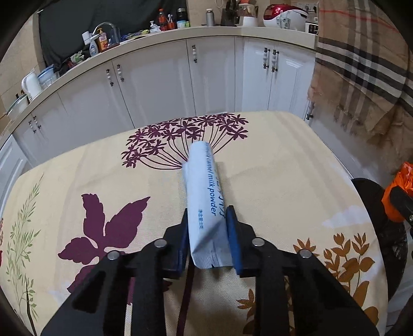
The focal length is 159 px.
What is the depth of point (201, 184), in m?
0.113
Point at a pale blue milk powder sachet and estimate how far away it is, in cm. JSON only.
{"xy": [207, 191], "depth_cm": 10.8}
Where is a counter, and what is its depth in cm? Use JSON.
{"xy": [284, 181], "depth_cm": 14.1}
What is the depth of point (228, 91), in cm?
98.6
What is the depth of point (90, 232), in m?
0.119
